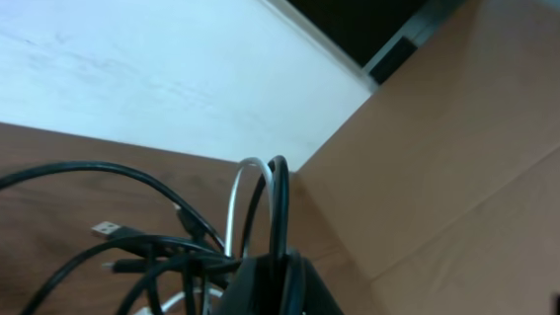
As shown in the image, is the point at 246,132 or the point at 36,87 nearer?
the point at 36,87

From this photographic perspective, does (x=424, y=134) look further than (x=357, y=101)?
No

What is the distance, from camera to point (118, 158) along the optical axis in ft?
1.857

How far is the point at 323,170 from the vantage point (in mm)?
1034

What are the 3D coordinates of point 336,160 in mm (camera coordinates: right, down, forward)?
(176, 9, 1010)

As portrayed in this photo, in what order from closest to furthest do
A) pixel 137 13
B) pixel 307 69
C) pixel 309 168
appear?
pixel 137 13 → pixel 307 69 → pixel 309 168

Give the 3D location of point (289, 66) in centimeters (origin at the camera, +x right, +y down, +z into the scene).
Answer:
(2.1, -19.4, 68.9)

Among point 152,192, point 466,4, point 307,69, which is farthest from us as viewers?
point 466,4

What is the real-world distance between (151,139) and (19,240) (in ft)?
1.003

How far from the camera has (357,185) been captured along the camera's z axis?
959 mm

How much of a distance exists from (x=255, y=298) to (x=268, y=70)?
623 millimetres

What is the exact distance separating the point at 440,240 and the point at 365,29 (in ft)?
1.893

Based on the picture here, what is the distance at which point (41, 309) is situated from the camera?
33.4cm

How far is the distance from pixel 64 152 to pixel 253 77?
0.359m

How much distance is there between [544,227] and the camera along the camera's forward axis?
2.290 ft

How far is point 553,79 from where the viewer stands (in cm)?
71.5

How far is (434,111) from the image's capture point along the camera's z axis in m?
0.855

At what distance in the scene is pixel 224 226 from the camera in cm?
64.1

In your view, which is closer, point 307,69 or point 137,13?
point 137,13

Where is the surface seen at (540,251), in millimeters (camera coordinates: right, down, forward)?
(571, 206, 696)

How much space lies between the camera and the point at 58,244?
0.393 meters

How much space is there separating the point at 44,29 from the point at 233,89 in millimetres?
324

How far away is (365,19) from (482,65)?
312 mm
